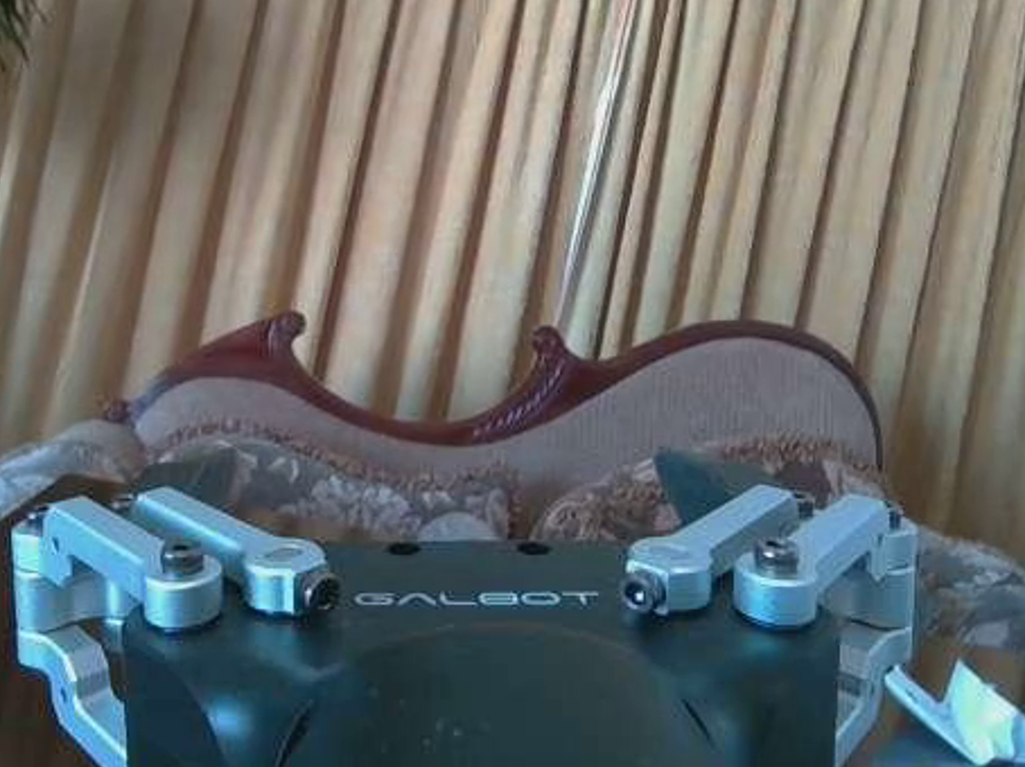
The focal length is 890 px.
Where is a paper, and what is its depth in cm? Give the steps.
Pixel: (974, 716)
Edges: (951, 743), (994, 691)
Apparent size = sqrt((994 - 951)^2 + (743 - 691)^2) = 67 px
Physical size ≈ 4.2 cm
Depth = focal length * physical size / apparent size = 890 * 4.2 / 67 = 55.8 cm
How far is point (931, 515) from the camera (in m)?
2.50
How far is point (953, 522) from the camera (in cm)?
258.6
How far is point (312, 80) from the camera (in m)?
2.47
